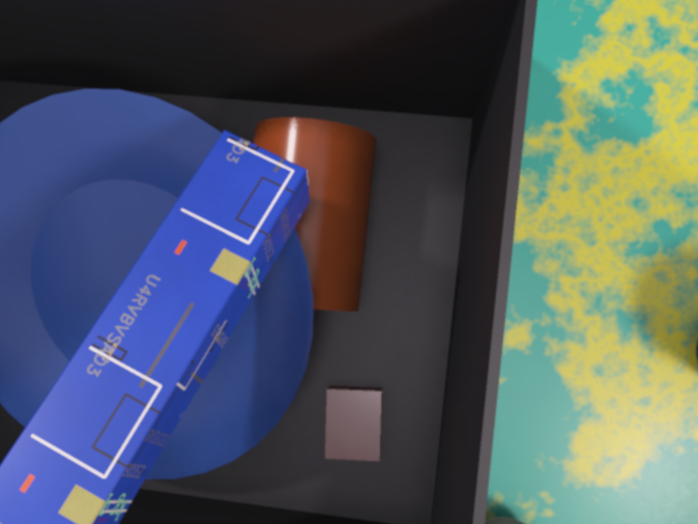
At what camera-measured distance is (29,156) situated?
395 mm

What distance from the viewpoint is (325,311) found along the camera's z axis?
1.550 ft

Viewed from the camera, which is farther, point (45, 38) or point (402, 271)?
point (402, 271)

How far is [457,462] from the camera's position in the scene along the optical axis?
325 mm

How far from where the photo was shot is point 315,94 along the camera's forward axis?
1.484 ft

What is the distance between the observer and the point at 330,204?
400 millimetres

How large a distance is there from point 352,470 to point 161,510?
0.133 m

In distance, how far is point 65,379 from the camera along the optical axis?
28.5 centimetres

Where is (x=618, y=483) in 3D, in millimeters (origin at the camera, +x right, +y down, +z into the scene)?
(186, 153, 452)

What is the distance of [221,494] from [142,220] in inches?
8.26

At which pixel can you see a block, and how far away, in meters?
[353,423], 0.447 meters

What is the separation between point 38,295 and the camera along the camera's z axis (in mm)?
427

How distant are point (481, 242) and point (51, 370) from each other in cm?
29.7

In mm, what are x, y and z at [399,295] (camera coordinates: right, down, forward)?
(36, 24, 469)

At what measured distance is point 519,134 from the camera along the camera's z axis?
0.826 feet

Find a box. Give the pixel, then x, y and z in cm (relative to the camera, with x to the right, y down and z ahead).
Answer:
(147, 354), at (-8.9, 4.1, 29.0)

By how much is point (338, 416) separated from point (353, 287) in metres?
0.096
